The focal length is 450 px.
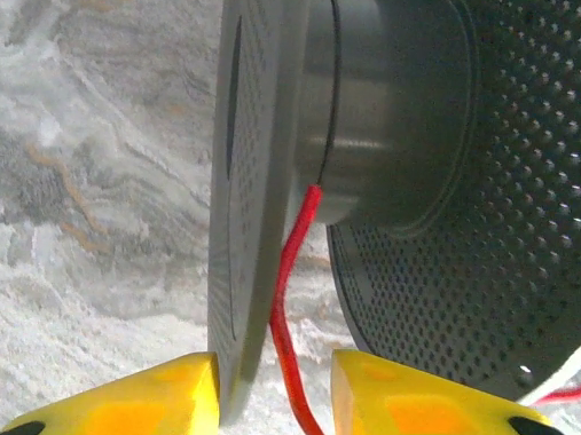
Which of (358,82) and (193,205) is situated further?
(193,205)

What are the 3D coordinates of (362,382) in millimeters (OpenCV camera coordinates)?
(12, 27, 76)

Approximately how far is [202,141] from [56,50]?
0.091 metres

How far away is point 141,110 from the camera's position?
24.0 cm

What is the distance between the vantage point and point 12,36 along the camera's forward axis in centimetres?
22.6

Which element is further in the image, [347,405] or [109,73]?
[109,73]

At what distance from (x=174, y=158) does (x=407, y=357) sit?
0.157 meters

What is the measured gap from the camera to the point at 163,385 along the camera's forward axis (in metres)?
0.075

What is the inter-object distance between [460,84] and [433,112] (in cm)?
1.2

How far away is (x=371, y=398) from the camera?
2.79 inches

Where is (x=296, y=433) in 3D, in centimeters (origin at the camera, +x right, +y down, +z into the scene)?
(0.3, 12.4, 26.1)

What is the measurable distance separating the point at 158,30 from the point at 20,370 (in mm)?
197

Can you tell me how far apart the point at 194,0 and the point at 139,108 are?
6.9 centimetres

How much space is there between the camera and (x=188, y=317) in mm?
247

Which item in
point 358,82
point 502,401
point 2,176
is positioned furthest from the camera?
point 2,176

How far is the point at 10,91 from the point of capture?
8.90 inches

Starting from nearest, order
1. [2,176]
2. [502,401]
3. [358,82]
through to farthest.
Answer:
[502,401] → [358,82] → [2,176]

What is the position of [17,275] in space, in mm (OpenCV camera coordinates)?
(-143, 30, 228)

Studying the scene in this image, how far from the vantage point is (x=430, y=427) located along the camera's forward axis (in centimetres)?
7.3

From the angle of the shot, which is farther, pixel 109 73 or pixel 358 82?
pixel 109 73

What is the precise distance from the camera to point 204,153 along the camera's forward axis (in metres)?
0.248

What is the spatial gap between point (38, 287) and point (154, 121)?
10.8 centimetres

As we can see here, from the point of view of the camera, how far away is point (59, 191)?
9.13 inches
